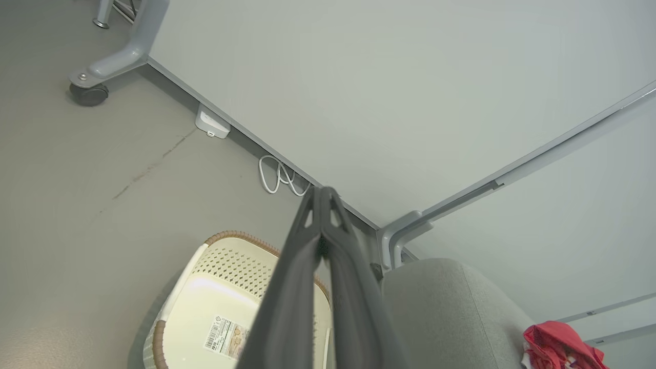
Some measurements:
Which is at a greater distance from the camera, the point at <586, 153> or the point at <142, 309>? The point at <586, 153> is further away.
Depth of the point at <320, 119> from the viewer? 70.8 centimetres.
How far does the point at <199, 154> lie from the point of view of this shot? 67.5 centimetres, roughly.
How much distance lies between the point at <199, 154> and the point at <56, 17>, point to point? 49.8 centimetres
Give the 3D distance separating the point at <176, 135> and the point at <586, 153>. approx 115.0 centimetres
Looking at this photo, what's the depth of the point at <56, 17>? Roughly 58.7 centimetres from the viewpoint.
